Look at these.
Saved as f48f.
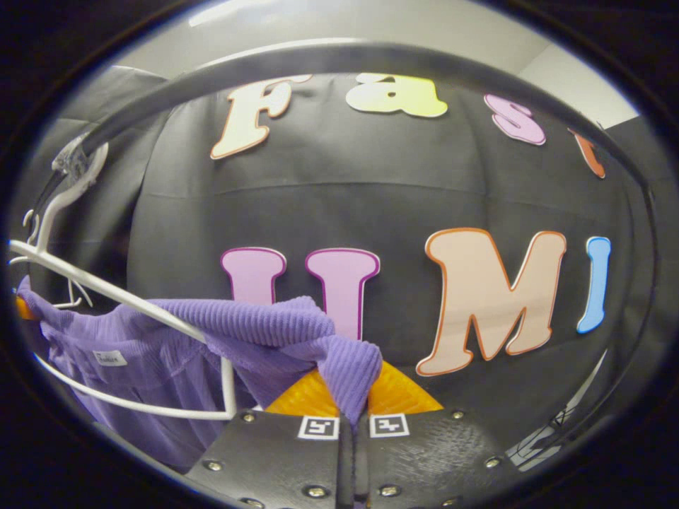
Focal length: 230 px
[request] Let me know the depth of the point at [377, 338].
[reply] 361 mm
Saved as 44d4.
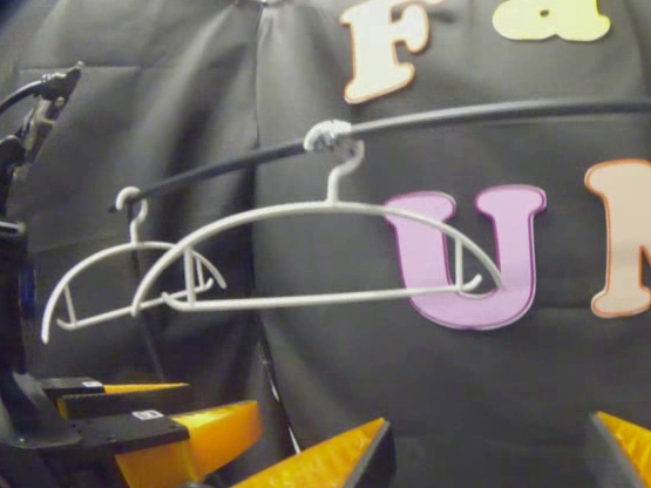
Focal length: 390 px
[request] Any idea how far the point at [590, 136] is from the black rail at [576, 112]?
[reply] 330 mm
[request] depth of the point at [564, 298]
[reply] 540 mm
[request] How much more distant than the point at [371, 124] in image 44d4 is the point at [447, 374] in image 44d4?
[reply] 323 mm
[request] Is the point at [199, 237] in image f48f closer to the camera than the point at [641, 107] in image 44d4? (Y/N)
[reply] N
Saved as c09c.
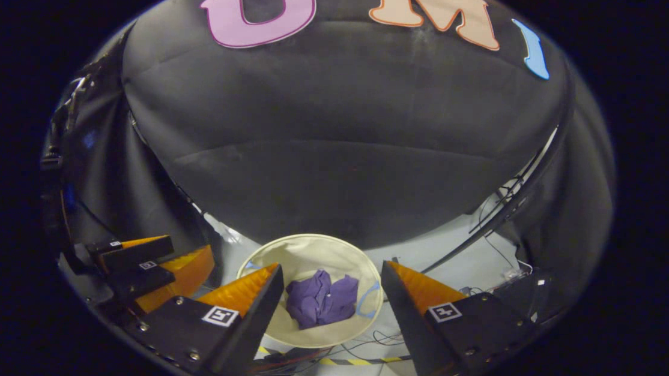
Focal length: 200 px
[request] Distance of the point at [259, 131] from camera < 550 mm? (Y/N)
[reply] Y
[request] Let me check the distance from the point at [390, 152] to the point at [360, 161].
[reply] 86 mm
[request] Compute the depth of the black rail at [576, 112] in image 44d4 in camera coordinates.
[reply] 259 mm
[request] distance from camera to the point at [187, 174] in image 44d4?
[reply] 457 mm
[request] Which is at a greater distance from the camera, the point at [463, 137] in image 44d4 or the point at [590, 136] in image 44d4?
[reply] The point at [463, 137] in image 44d4
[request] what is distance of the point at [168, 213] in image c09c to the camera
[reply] 491 mm
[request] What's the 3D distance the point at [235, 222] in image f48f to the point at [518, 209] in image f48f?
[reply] 570 mm
